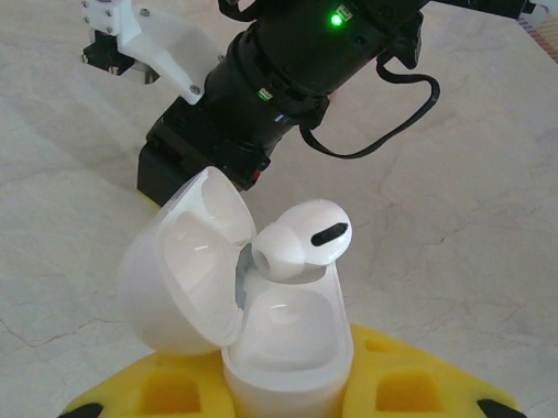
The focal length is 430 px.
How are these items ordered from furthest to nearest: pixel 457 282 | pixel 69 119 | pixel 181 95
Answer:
pixel 457 282 → pixel 69 119 → pixel 181 95

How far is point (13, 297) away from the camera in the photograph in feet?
0.845

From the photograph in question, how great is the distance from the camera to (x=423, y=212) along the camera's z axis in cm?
40.2

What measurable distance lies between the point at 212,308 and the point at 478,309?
34.6cm

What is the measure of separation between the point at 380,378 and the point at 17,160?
1.049 ft

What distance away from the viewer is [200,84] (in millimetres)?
245

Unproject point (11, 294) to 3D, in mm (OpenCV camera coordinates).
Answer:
(-159, 50, 258)

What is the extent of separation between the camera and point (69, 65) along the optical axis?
0.371m

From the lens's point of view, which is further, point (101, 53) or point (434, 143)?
point (434, 143)

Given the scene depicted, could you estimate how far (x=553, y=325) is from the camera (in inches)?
14.68

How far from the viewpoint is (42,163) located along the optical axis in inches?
12.26

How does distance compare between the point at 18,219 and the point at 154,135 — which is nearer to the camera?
the point at 154,135

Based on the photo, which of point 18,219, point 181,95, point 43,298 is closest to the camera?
point 181,95

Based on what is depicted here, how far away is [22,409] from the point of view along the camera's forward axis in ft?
0.753

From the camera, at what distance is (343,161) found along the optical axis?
408 mm

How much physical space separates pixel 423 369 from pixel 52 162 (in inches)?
12.42

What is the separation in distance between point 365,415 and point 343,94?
0.442 m

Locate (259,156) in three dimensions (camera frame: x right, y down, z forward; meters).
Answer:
(-0.012, -0.031, 0.259)

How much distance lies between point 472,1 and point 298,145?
0.251 meters

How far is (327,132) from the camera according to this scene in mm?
424

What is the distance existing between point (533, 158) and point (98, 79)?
1.597ft

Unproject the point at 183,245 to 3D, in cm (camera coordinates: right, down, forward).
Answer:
(-1.6, 0.6, 7.1)

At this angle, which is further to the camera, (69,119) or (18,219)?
(69,119)
